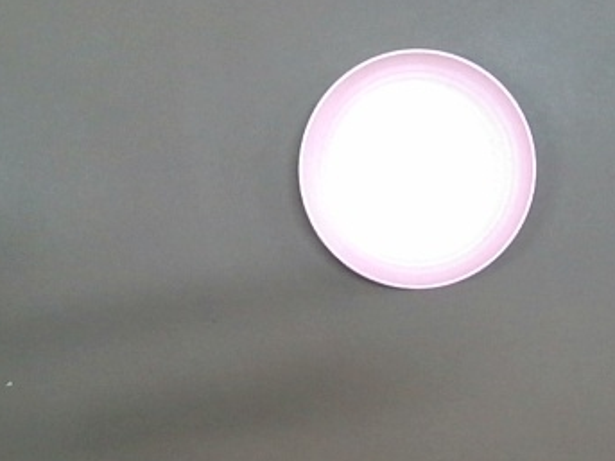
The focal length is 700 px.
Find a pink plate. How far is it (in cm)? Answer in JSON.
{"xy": [418, 153], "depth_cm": 58.3}
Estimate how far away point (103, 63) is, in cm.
57.4
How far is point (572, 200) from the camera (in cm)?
60.3
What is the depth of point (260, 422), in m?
0.622
